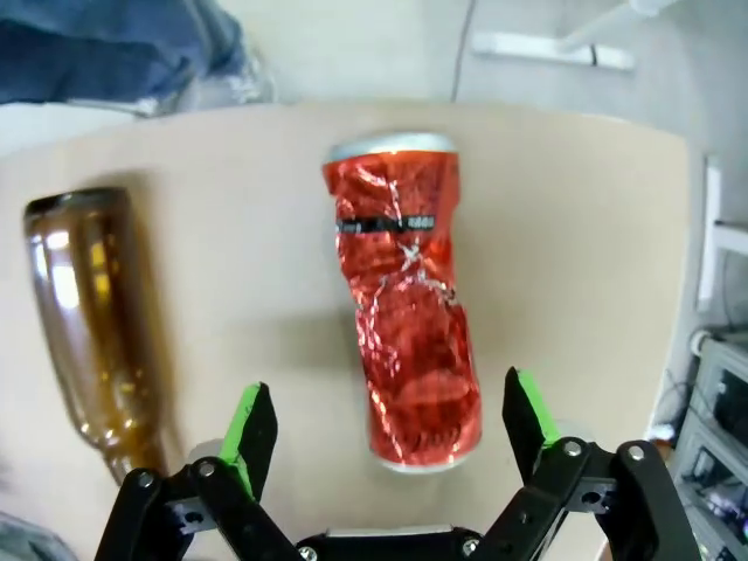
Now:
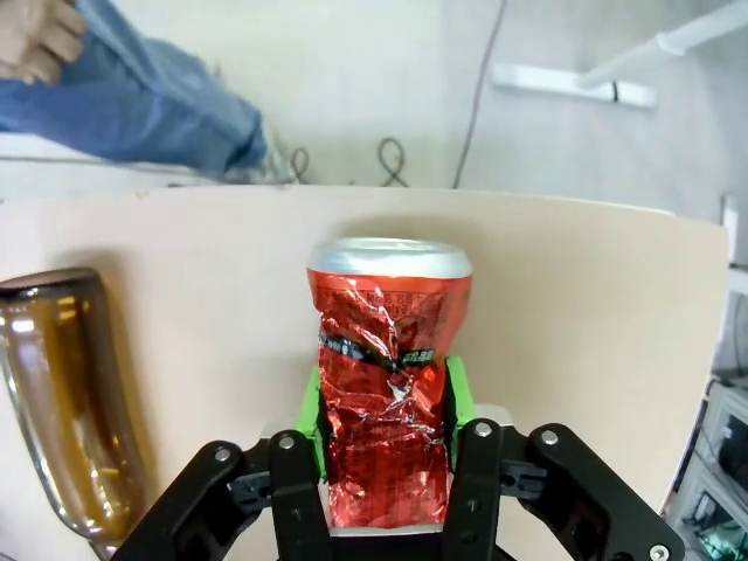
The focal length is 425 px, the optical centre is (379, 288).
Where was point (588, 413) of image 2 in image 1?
[573, 303]
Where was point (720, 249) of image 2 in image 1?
[681, 157]
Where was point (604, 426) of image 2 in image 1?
[590, 316]
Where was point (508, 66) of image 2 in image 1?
[488, 33]
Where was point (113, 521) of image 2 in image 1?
[130, 433]
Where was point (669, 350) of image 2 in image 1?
[642, 246]
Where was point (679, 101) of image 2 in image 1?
[658, 63]
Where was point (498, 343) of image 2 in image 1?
[485, 233]
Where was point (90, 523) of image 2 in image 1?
[109, 433]
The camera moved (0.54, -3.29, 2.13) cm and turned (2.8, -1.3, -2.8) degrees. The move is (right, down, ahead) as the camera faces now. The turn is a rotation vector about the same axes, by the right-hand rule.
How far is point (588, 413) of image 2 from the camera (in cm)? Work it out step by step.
Match in image 1: (573, 303)
Lens distortion: too large to triangulate
Depth by eye ≈ 16.1 cm
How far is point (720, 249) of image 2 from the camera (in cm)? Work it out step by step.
Match in image 1: (681, 157)
Lens distortion: too large to triangulate
Depth by eye ≈ 14.7 cm
